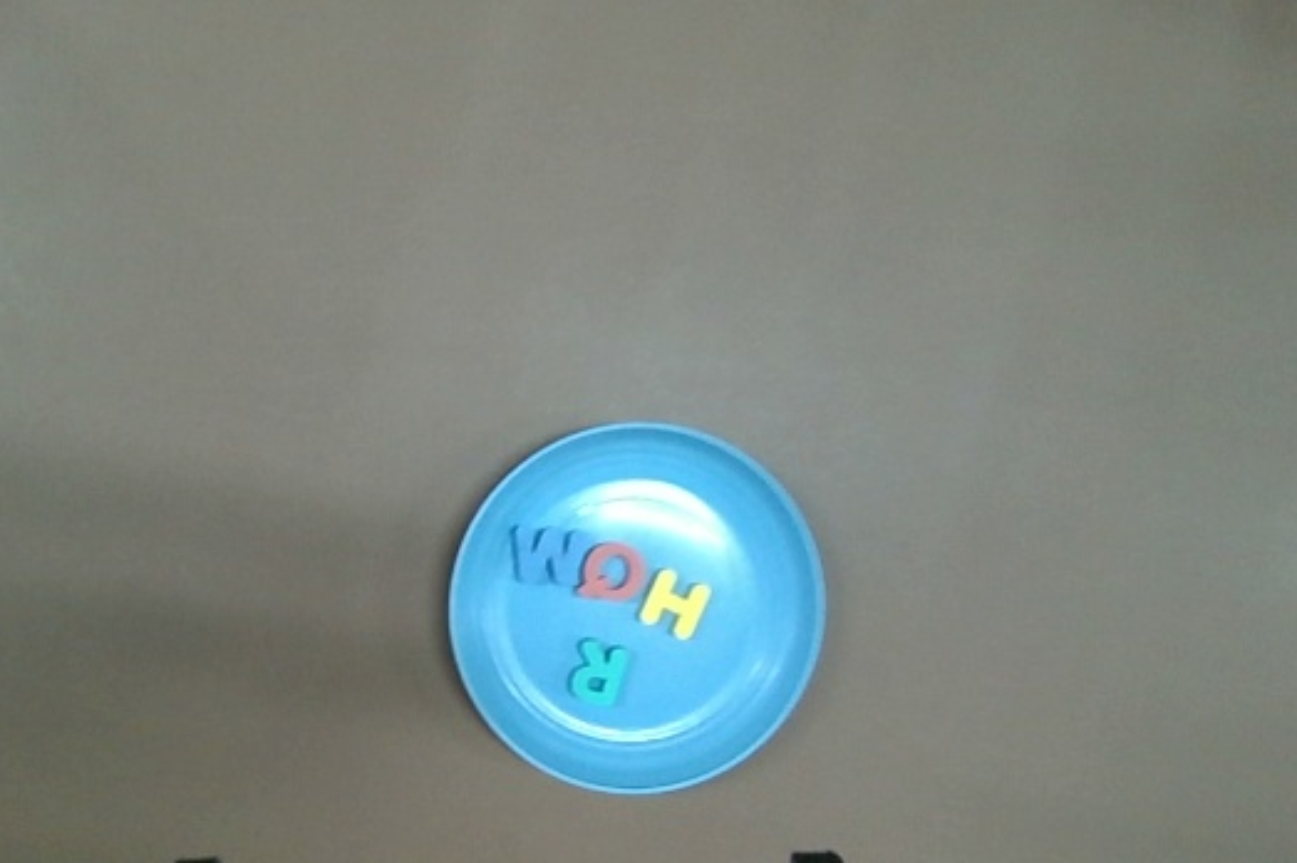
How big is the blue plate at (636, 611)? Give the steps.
Real size ≈ 19.6 cm
Edges: (450, 608), (824, 608)
Apparent size = 824 - 450 = 374 px
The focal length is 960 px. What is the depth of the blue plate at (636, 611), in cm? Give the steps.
Distance = focal length × real size / apparent size = 960 × 19.6 / 374 = 50.3 cm
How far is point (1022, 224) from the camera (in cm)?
52.3
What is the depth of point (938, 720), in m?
0.538
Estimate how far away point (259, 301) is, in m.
0.500
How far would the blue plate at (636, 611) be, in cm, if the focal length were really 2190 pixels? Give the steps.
Distance = focal length × real size / apparent size = 2190 × 19.6 / 374 = 114.8 cm
